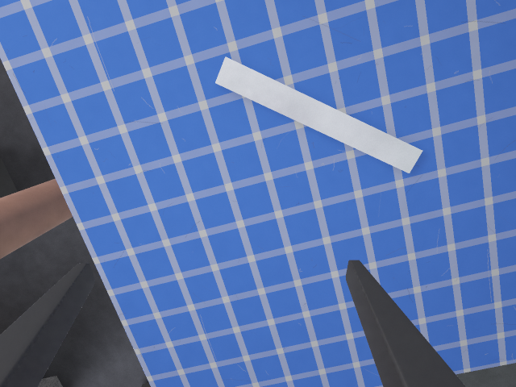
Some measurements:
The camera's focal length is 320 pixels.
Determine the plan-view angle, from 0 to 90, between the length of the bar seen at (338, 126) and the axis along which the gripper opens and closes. around 24°
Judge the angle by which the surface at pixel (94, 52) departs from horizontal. around 0°
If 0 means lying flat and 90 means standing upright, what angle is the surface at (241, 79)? around 0°
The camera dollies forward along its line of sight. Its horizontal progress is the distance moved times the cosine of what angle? around 74°
